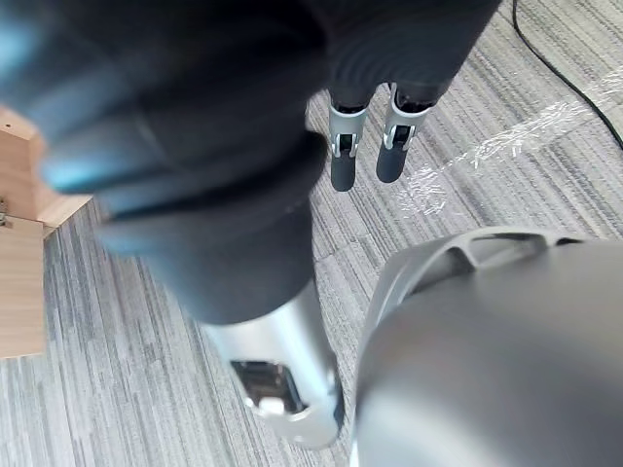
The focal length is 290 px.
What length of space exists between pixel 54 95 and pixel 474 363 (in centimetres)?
16.7

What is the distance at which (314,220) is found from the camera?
2.060 ft

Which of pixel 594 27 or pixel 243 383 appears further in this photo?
pixel 594 27

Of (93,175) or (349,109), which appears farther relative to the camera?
(349,109)

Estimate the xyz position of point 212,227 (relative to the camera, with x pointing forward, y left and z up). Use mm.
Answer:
(62, 19, 4)

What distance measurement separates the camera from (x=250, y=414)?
61.5 cm

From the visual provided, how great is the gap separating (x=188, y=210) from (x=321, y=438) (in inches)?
5.53

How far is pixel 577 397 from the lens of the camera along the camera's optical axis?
104 millimetres

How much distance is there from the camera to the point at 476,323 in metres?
0.143

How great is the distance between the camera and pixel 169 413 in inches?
27.63

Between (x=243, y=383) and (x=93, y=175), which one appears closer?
(x=93, y=175)

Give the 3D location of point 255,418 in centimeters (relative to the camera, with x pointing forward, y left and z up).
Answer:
(60.9, 9.7, -36.0)

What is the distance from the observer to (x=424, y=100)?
0.104 meters

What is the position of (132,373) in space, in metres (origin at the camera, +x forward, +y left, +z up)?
(0.771, 0.445, -0.336)

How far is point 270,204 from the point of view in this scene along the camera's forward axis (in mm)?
63

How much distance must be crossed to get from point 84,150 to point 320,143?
5.4cm

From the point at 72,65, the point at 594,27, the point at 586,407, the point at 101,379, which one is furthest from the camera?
the point at 101,379

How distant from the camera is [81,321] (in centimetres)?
89.0

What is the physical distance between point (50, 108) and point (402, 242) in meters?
0.540

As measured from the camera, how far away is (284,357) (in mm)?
105

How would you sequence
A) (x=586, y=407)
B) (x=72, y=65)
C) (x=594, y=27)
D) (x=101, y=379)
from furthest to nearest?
(x=101, y=379)
(x=594, y=27)
(x=586, y=407)
(x=72, y=65)

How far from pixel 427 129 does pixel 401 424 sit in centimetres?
56.2
